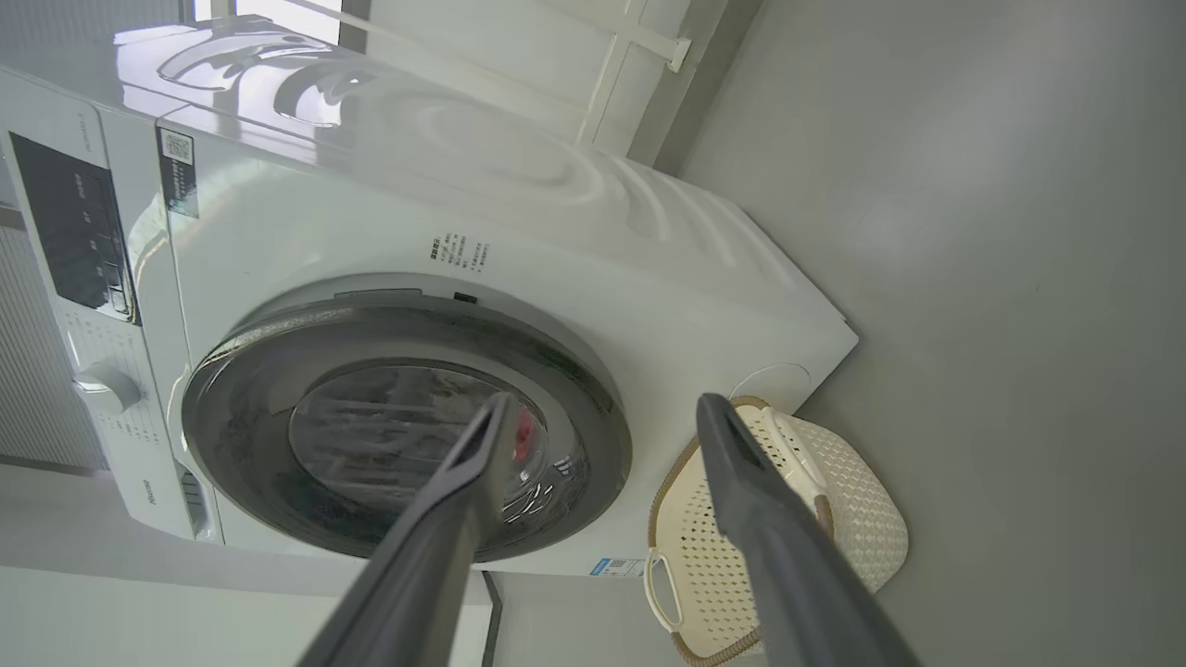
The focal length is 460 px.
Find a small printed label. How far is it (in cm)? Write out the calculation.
Pixel: (454, 252)
Endpoints: (433, 243), (486, 259)
Size in the image = √((486 - 433)² + (259 - 243)²) = 55 px
Actual size ≈ 4.6 cm
Depth = focal length × actual size / size in the image = 460 × 4.6 / 55 = 38.5 cm
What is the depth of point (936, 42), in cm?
54.2
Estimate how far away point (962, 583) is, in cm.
39.3
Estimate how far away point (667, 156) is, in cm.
114.3
